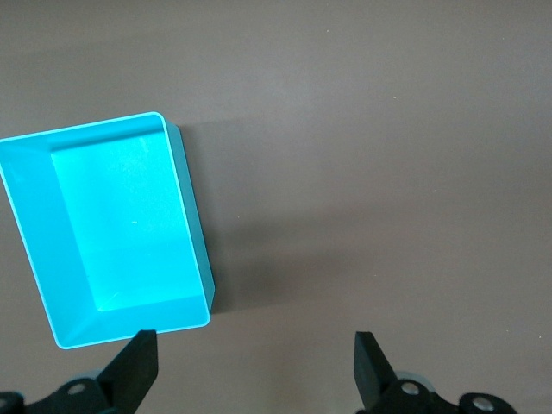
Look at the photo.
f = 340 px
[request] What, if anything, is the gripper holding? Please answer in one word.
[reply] Nothing
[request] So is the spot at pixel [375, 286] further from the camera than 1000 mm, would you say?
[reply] No.
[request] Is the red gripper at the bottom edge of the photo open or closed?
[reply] The gripper is black rather than red, and its fingers are open.
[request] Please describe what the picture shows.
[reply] The picture shows an empty bright blue rectangular container on a plain greyish-brown surface, with two black gripper fingers visible at the bottom edge.
